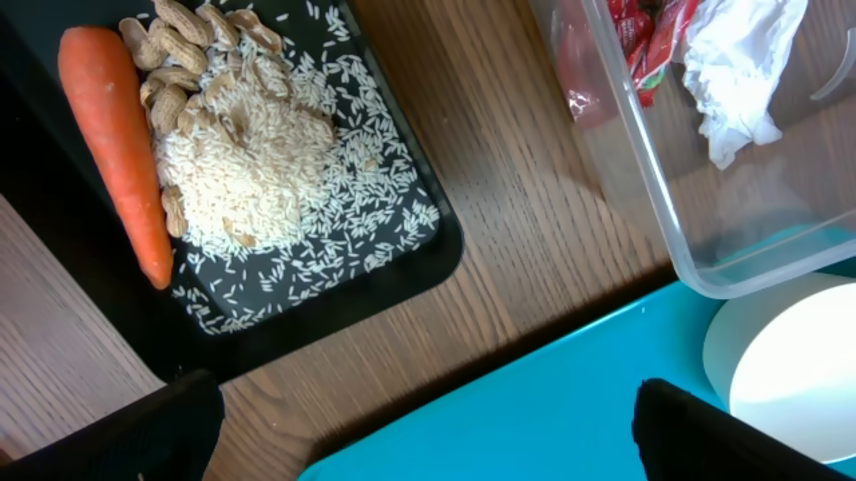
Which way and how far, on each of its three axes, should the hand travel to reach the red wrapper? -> Reaching the red wrapper means the fingers travel 10.2 cm to the right, 6.8 cm up and 15.9 cm forward.
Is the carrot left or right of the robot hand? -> To line up with the carrot, the gripper must shift left.
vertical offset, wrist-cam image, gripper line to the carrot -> In the gripper frame, the vertical correction needed to align with the carrot is 2.1 cm up.
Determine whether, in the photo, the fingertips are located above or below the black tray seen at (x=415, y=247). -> In the photo, the fingertips are below the black tray seen at (x=415, y=247).
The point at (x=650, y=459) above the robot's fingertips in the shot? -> No.
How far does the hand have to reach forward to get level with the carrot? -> Along where the gripper points, the separation between its tips and the carrot is 13.9 cm.
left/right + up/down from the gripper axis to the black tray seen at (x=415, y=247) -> The alignment correction needed for the black tray seen at (x=415, y=247) in gripper coordinates is 0.8 cm to the left and 4.5 cm down.
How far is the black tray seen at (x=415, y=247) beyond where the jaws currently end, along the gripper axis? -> Projected onto the approach axis, the distance from the fingertips to the black tray comes to 16.0 cm.
